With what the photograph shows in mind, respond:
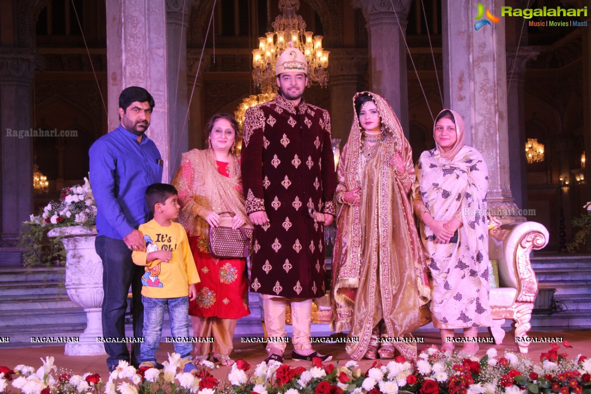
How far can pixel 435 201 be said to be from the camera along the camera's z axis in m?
4.48

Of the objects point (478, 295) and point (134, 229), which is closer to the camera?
point (134, 229)

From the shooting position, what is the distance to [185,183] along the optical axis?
429 cm

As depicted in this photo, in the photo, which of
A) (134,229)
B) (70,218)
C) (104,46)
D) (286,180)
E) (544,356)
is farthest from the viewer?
(104,46)

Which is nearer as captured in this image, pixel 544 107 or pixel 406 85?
pixel 406 85

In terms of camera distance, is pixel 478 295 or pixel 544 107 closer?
pixel 478 295

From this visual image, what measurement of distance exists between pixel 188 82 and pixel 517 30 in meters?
6.81

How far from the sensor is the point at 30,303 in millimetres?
6891

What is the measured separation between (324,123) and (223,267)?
1142mm

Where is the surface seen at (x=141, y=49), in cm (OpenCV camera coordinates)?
(-139, -133, 602)

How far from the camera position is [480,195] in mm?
4480

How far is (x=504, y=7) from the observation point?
651 cm

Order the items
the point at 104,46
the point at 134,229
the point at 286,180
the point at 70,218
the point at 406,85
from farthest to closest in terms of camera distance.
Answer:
1. the point at 104,46
2. the point at 406,85
3. the point at 70,218
4. the point at 286,180
5. the point at 134,229

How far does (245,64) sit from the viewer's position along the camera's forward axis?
1683 cm

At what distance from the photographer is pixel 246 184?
13.6 ft

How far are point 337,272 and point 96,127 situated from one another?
45.7ft

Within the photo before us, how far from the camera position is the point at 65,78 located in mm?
16859

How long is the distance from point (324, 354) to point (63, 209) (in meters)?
2.41

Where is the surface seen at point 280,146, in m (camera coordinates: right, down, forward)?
(-0.09, -0.32, 4.20)

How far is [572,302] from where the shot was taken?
260 inches

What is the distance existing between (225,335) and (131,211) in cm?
111

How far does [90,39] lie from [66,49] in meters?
0.67

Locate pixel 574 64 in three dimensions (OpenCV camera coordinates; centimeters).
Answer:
(719, -342, 1716)
